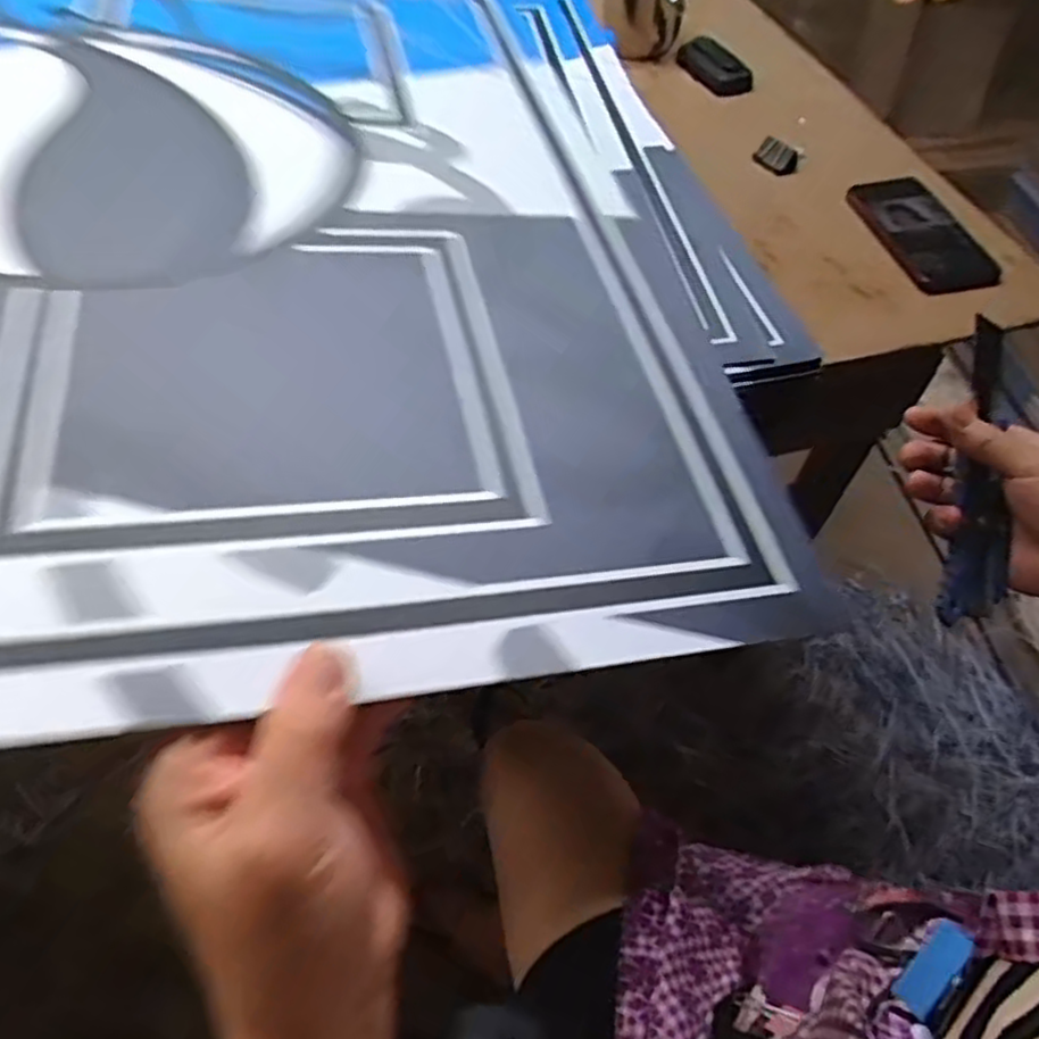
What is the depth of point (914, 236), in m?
0.75
